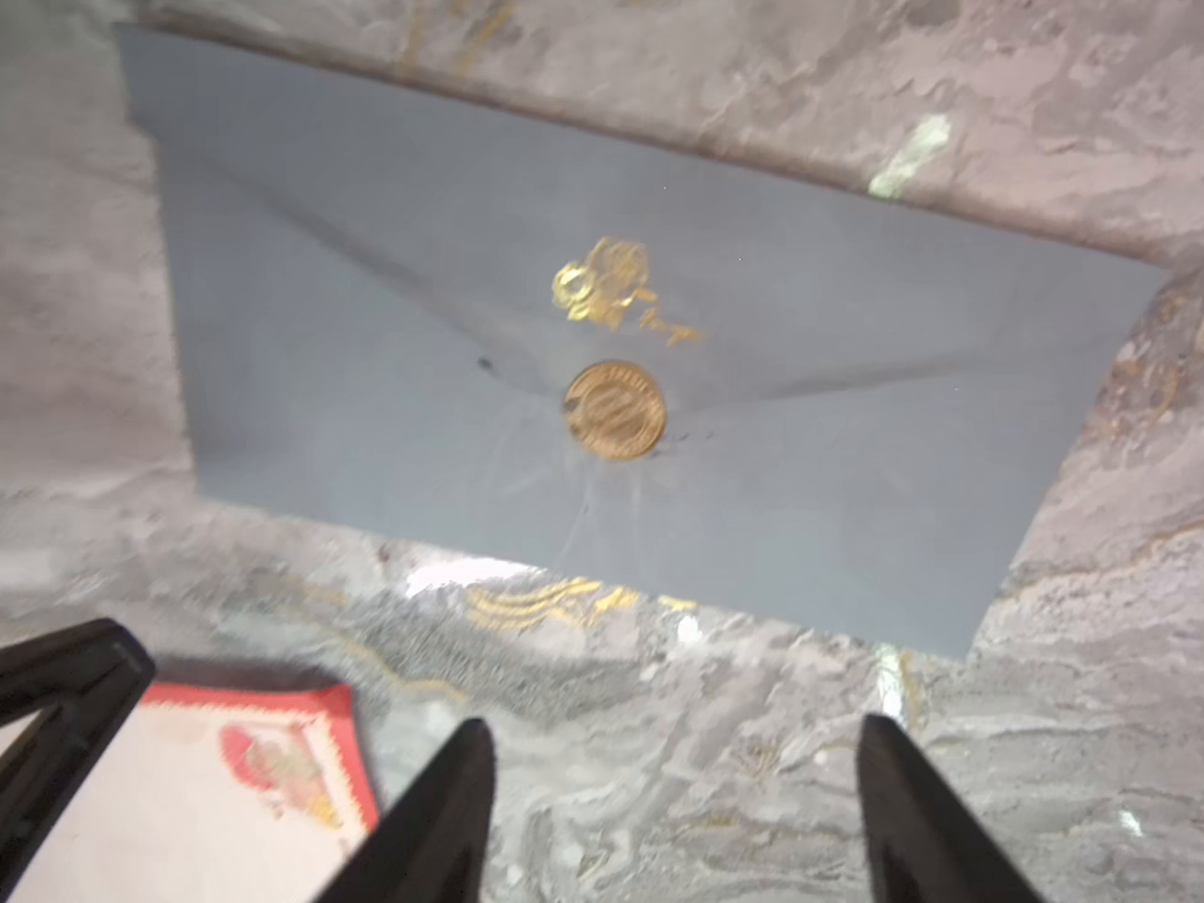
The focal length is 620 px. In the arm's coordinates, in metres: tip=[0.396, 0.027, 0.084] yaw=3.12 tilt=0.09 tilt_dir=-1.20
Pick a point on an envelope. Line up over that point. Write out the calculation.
Envelope: at (454, 242)
Spot straight below the gripper: (684, 500)
Offset right in the picture ≈ -0.053 m
Offset up in the picture ≈ 0.061 m
Picture right, in the arm's axes = (cos(yaw), sin(yaw)) = (cos(3.12), sin(3.12)) = (-1.000, 0.022)
Picture up, in the arm's axes = (-sin(yaw), cos(yaw)) = (-0.022, -1.000)
Move = offset right × picture right + offset up × picture up = -0.053 × (-1.000, 0.022) + 0.061 × (-0.022, -1.000) = (0.052, -0.062) m
Target = tip + move = (0.396, 0.027) + (0.052, -0.062) = (0.448, -0.035) m
Distance to move = √(0.052² + (-0.062)²) = 0.081 m
Lined up before moving (within 0.02 m)? 0.081 ≥ 0.02, so no
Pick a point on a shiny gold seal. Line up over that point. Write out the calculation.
Shiny gold seal: at (614, 413)
Spot straight below the gripper: (684, 500)
Offset right in the picture ≈ -0.017 m
Offset up in the picture ≈ 0.023 m
Picture right, in the arm's axes = (cos(yaw), sin(yaw)) = (cos(3.12), sin(3.12)) = (-1.000, 0.022)
Picture up, in the arm's axes = (-sin(yaw), cos(yaw)) = (-0.022, -1.000)
Move = offset right × picture right + offset up × picture up = -0.017 × (-1.000, 0.022) + 0.023 × (-0.022, -1.000) = (0.016, -0.023) m
Target = tip + move = (0.396, 0.027) + (0.016, -0.023) = (0.412, 0.004) m
Distance to move = √(0.016² + (-0.023)²) = 0.028 m
Lined up before moving (within 0.02 m)? 0.028 ≥ 0.02, so no
